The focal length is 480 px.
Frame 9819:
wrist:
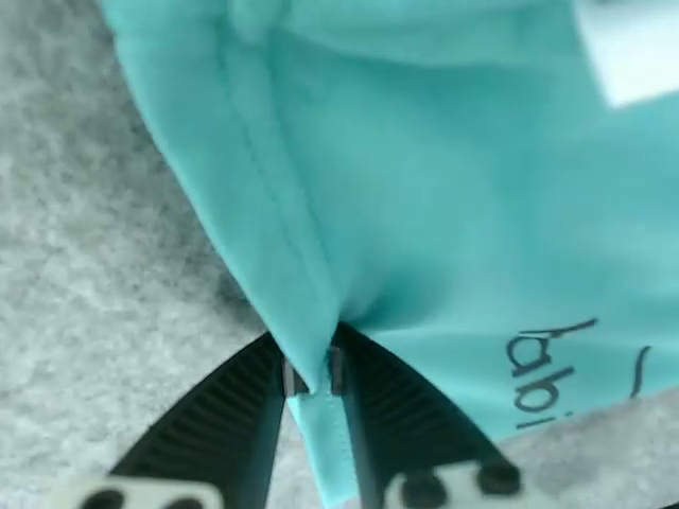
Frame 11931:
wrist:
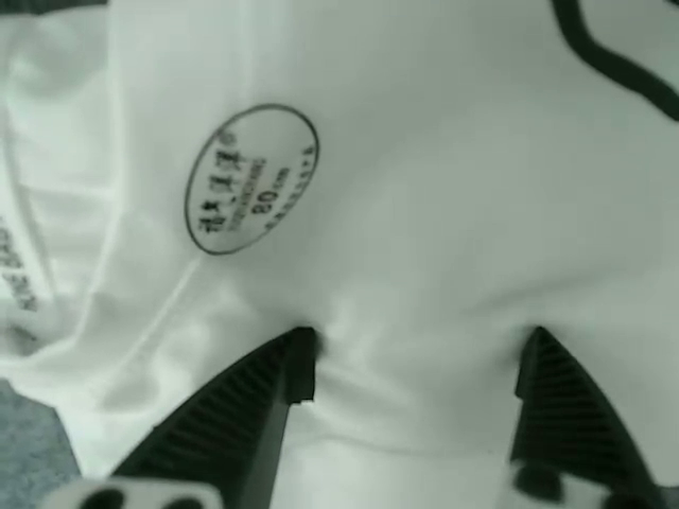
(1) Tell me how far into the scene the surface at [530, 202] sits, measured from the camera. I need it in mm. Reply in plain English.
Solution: The photo places the surface at [530, 202] at a depth of 104 mm.
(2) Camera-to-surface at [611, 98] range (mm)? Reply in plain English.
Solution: The photo places the surface at [611, 98] at a depth of 99 mm.
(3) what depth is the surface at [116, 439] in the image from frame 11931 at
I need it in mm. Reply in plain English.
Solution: The depth at the surface at [116, 439] in the image from frame 11931 is 132 mm.
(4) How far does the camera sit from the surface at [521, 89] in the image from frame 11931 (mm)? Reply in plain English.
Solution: The surface at [521, 89] in the image from frame 11931 sits 94 mm from the camera.
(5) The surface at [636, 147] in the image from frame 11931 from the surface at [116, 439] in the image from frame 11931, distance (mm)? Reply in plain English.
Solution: The surface at [636, 147] in the image from frame 11931 and the surface at [116, 439] in the image from frame 11931 are 146 mm apart.
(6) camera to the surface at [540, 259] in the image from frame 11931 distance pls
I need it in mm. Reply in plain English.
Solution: The depth at the surface at [540, 259] in the image from frame 11931 is 109 mm.
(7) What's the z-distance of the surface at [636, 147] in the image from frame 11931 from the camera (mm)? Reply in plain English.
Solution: The range from the camera to the surface at [636, 147] in the image from frame 11931 is 99 mm.
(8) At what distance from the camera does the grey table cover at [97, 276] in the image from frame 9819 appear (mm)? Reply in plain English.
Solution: The estimated depth of the grey table cover at [97, 276] in the image from frame 9819 from the camera is 94 mm.
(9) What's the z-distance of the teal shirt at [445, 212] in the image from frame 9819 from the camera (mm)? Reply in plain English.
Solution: The photo places the teal shirt at [445, 212] in the image from frame 9819 at a depth of 101 mm.
